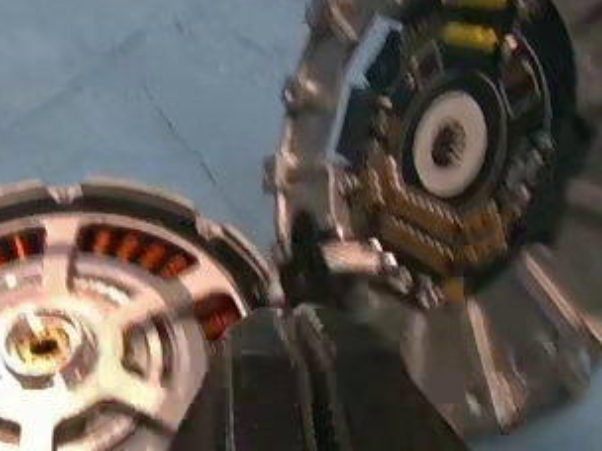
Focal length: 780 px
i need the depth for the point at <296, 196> around 6.3 inches
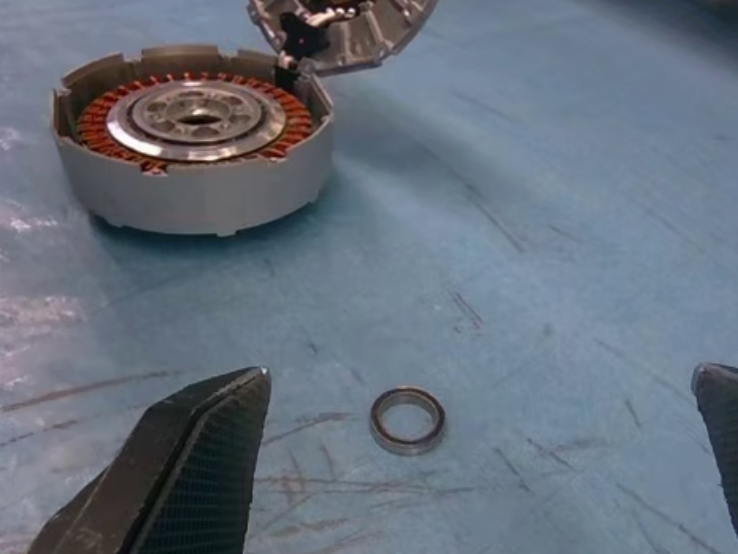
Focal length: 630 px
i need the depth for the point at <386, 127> around 11.8 inches
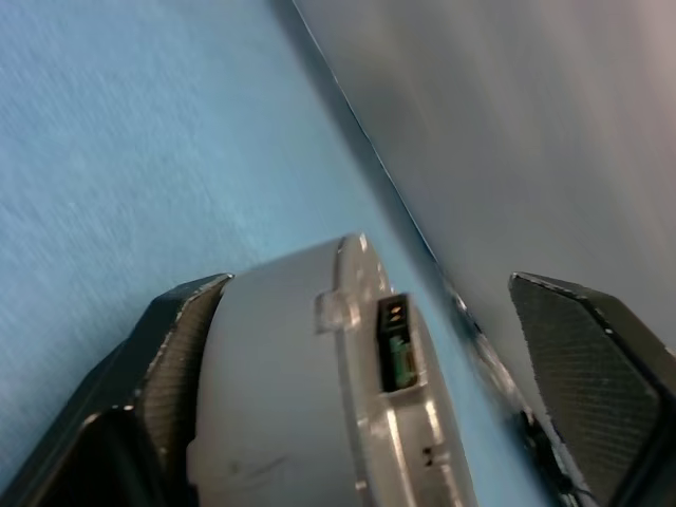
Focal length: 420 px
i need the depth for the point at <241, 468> around 2.6 inches
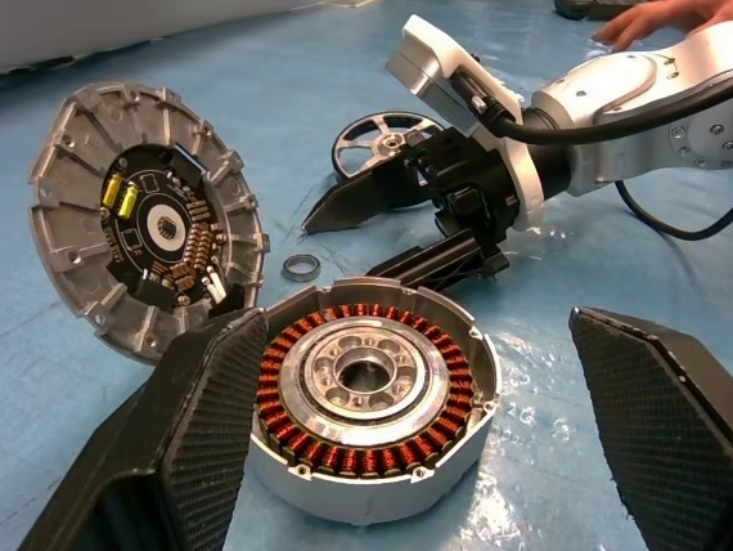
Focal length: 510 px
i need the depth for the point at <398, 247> around 11.0 inches
